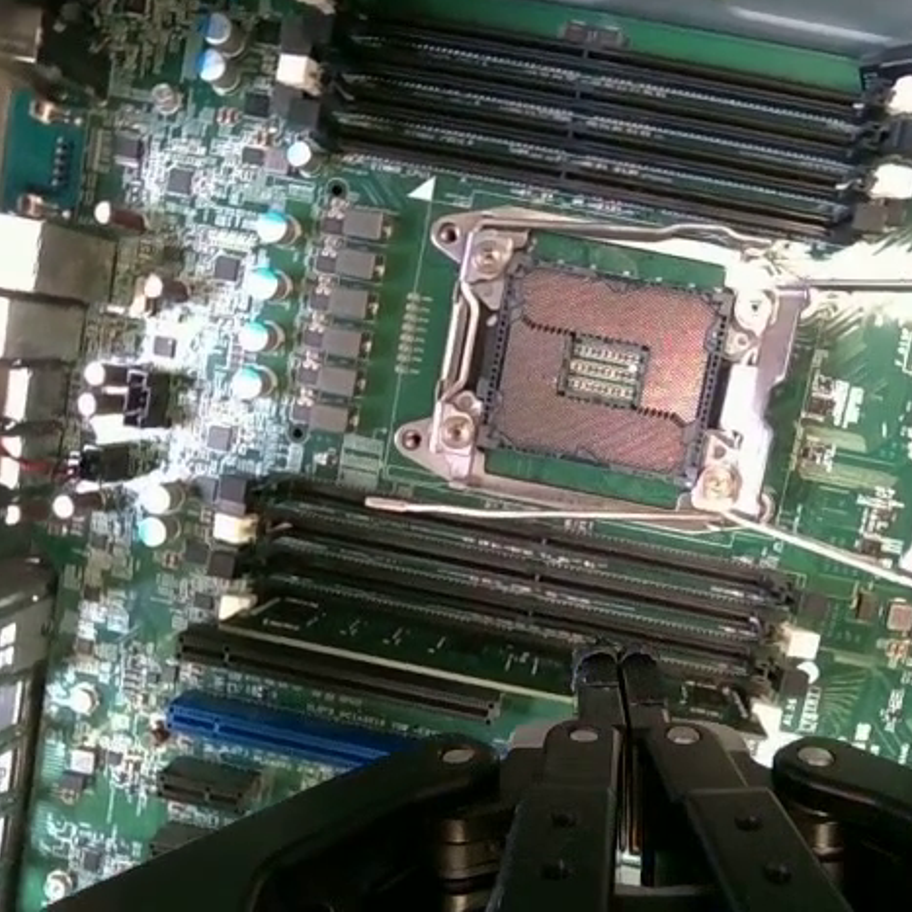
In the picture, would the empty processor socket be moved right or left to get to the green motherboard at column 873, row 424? Right
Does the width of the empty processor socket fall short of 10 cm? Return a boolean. True
